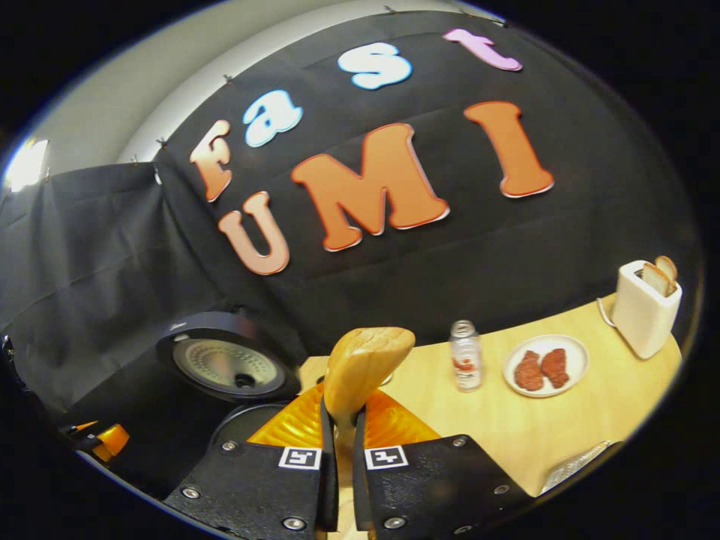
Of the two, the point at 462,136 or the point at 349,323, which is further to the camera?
the point at 349,323

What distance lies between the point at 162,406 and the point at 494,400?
117.4 centimetres

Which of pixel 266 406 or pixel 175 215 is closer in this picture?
pixel 266 406

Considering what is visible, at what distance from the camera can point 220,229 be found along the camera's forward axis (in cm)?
86.3

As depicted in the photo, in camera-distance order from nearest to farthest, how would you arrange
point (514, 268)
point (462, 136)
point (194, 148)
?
point (462, 136) → point (514, 268) → point (194, 148)

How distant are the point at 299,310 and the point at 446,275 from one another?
1.807ft

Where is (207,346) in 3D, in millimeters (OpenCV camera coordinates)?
(-239, 137, 307)

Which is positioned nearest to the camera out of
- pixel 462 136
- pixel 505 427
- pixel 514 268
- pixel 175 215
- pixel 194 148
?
pixel 505 427

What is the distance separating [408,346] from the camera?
96 mm

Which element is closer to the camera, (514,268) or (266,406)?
(266,406)

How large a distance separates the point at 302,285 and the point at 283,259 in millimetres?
126

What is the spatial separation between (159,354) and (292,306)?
0.619m

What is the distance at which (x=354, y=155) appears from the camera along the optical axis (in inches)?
23.37

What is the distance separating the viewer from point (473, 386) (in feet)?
1.398

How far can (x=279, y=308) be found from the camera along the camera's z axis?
36.11 inches

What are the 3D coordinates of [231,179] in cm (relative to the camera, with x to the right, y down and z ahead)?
(-47.2, -39.0, 75.0)

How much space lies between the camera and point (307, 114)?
0.573m

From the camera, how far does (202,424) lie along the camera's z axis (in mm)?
706

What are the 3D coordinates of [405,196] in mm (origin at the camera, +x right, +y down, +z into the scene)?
(122, -217, 600)

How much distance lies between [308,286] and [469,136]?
72.9 cm

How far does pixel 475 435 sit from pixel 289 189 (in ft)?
2.849

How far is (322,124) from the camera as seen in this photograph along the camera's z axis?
57.8cm

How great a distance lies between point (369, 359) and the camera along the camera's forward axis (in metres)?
0.090
